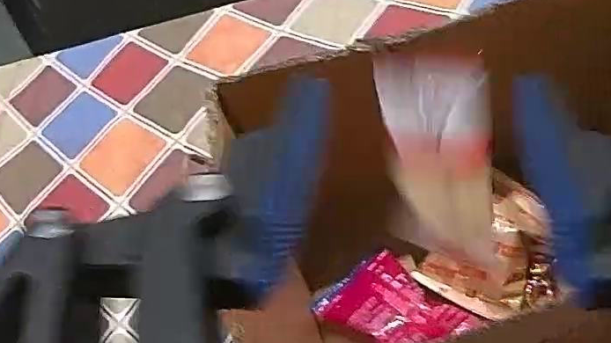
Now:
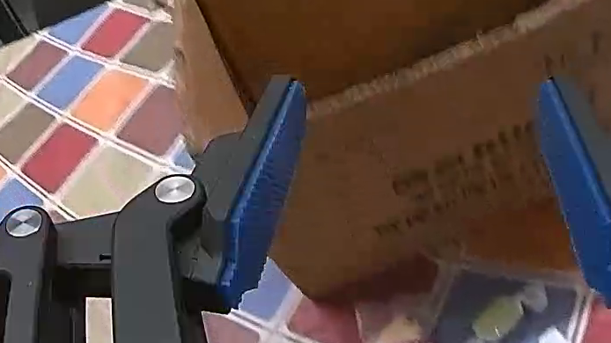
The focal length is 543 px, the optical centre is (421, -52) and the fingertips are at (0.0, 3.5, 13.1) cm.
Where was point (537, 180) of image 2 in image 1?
[576, 328]
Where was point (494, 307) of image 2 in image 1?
out of view
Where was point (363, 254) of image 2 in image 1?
out of view
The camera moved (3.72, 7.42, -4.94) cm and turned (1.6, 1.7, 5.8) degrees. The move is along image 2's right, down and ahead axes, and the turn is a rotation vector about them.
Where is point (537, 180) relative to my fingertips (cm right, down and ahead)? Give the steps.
Match in image 1: (576, 328)
Lens distortion: too large to triangulate
Depth ≈ 26.1 cm
Right of the camera ≈ 6.1 cm
Down from the camera ≈ 12.2 cm
Offset = (right, down, depth) - fingertips = (6.1, 12.2, 26.1) - (0.0, 3.5, 13.1) = (6.1, 8.7, 13.0) cm
If I closed now, would that point be between the fingertips? no
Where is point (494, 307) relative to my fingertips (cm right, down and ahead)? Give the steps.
Match in image 1: out of view, so can't triangulate
Depth ≈ 22.8 cm
Right of the camera ≈ 3.7 cm
Down from the camera ≈ 18.1 cm
Offset = (right, down, depth) - fingertips = (3.7, 18.1, 22.8) - (0.0, 3.5, 13.1) = (3.7, 14.6, 9.7) cm
If I closed now, would that point be between the fingertips? no
